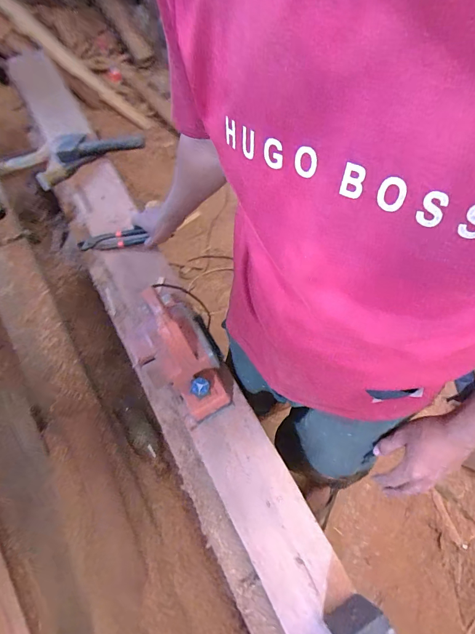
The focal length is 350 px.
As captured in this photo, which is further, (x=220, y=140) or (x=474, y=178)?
(x=220, y=140)

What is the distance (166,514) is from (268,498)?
0.971 feet

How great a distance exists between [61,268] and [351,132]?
1340 mm

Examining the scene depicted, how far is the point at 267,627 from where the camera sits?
590mm

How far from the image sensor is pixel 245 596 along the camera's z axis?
1.987 feet

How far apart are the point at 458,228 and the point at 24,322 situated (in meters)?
0.885

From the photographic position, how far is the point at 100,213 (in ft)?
3.030

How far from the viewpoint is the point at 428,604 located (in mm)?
1134

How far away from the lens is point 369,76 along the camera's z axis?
156mm

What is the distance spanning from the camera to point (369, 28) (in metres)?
0.147

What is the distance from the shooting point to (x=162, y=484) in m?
0.798

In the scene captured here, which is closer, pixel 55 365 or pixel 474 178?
pixel 474 178

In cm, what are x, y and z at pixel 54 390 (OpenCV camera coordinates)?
(-40.8, 16.4, 78.0)

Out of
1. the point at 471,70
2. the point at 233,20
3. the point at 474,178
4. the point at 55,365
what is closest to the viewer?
the point at 471,70

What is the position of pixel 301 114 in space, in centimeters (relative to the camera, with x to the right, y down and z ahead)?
(3.4, -10.9, 18.9)

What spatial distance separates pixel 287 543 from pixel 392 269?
1.771ft

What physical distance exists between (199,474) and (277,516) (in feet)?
0.550

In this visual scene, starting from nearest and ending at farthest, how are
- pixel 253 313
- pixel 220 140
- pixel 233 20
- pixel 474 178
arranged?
pixel 474 178, pixel 233 20, pixel 220 140, pixel 253 313

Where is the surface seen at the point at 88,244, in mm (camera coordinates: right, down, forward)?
(-360, -174, 845)

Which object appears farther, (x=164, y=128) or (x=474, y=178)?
(x=164, y=128)

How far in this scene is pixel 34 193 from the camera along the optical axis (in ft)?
4.514

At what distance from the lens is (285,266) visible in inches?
10.95

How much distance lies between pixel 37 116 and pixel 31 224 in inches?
15.76
